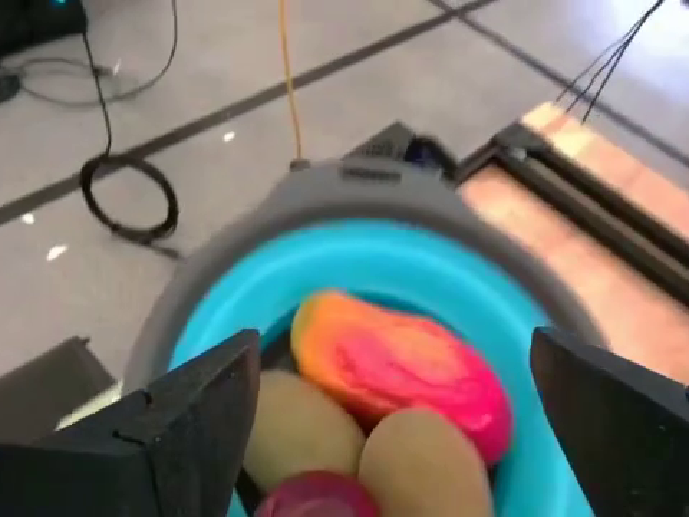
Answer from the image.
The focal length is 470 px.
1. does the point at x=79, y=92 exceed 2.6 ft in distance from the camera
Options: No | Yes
Yes
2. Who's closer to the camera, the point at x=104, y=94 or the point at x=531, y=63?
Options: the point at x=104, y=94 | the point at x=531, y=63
the point at x=104, y=94
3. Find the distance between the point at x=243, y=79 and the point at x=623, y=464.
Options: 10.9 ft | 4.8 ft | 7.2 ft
7.2 ft
